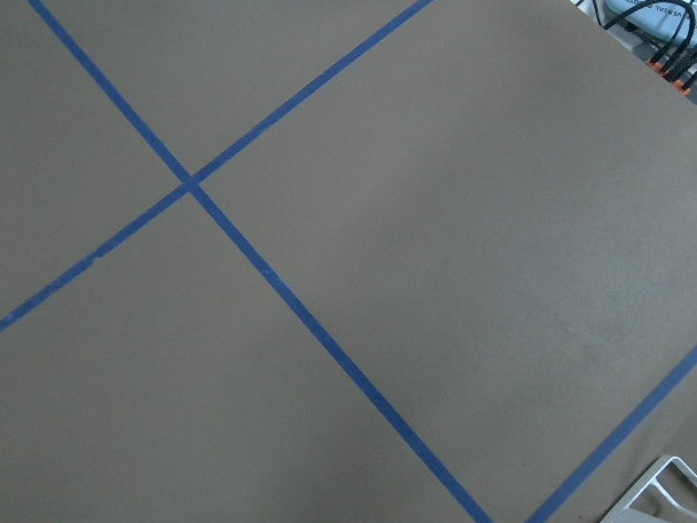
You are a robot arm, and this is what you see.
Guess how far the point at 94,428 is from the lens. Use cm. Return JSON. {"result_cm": 41.7}
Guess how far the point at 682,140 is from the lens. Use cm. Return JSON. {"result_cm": 47.9}
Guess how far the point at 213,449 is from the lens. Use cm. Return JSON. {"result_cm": 41.3}
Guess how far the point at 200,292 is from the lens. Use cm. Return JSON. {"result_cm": 44.6}
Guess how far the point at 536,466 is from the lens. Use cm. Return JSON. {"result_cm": 40.7}
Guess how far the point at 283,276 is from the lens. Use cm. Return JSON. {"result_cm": 44.9}
